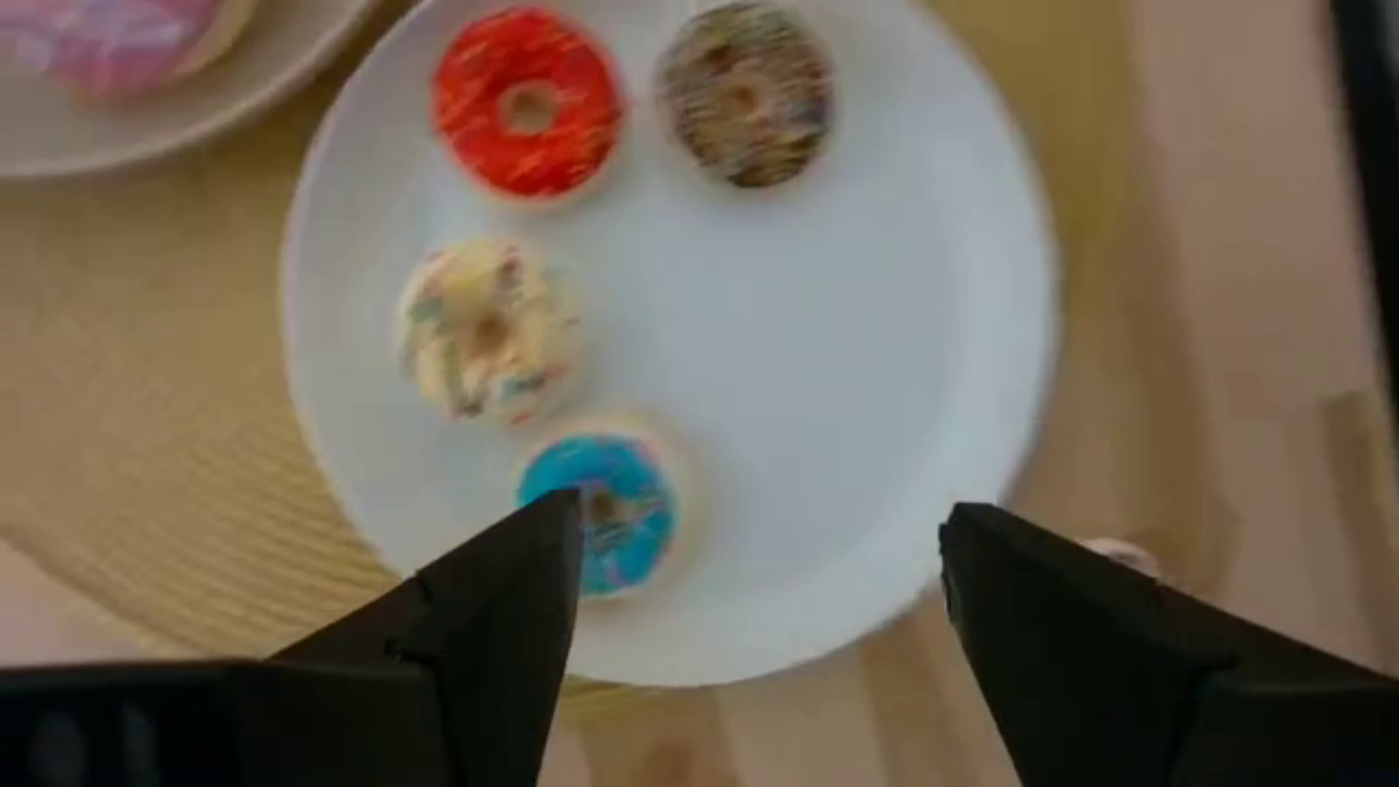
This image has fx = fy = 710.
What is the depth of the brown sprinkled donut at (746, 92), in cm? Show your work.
Actual size ≈ 4.3 cm
Opposite edges: (670, 121), (828, 68)
Apparent size = √((828 - 670)² + (121 - 68)²) = 167 px
Depth = focal length · actual size / apparent size = 710 · 4.3 / 167 = 18.3 cm
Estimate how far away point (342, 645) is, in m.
0.059
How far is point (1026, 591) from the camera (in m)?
0.082
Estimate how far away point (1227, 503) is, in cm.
22.2
